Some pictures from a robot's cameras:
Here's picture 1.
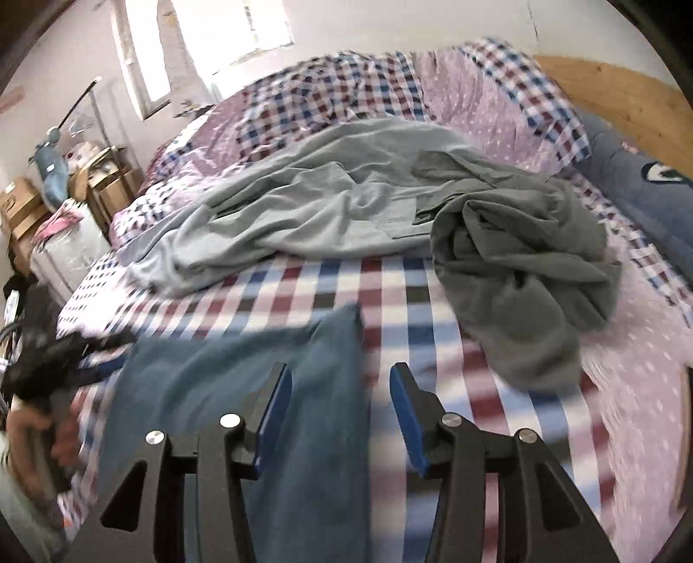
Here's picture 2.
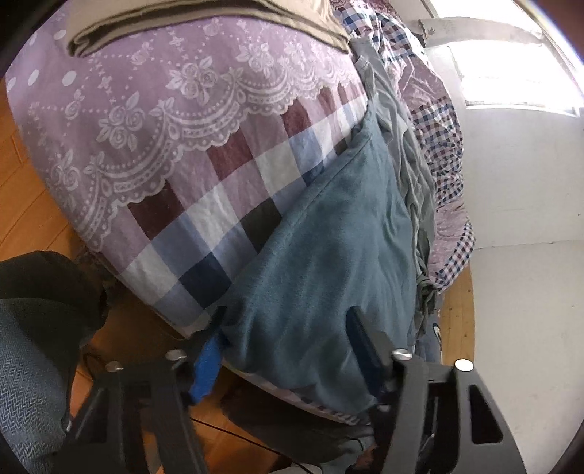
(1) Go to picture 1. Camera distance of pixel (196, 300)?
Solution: 34.9 centimetres
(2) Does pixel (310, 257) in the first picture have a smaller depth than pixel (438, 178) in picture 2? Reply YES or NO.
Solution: YES
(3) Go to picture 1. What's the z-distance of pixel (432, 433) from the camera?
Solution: 7.0 centimetres
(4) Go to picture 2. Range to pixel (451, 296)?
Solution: 124.9 centimetres
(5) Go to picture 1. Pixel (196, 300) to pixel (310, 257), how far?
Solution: 18.1 centimetres
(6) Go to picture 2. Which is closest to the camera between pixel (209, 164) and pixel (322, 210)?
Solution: pixel (209, 164)
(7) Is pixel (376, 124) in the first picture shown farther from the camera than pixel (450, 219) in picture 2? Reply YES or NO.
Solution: NO
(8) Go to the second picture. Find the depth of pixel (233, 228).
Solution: 12.0 centimetres
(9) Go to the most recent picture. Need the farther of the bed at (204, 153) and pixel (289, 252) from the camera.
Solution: pixel (289, 252)
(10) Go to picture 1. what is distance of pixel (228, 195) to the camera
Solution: 52.9 centimetres
